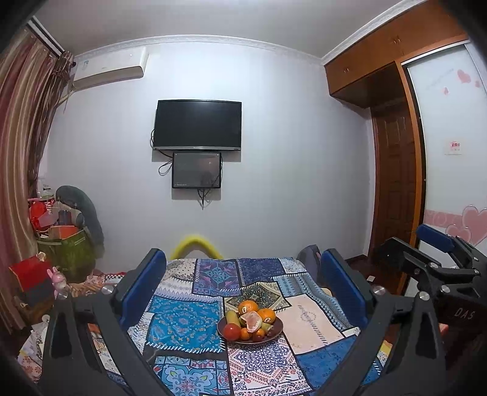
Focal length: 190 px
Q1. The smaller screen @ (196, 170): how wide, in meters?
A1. 0.376

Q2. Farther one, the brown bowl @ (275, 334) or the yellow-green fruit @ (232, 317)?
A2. yellow-green fruit

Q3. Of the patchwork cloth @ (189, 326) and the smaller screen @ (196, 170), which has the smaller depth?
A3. patchwork cloth

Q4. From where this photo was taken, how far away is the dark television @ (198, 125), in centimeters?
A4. 140.3

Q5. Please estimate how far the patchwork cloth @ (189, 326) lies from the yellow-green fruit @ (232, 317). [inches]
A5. 5.4

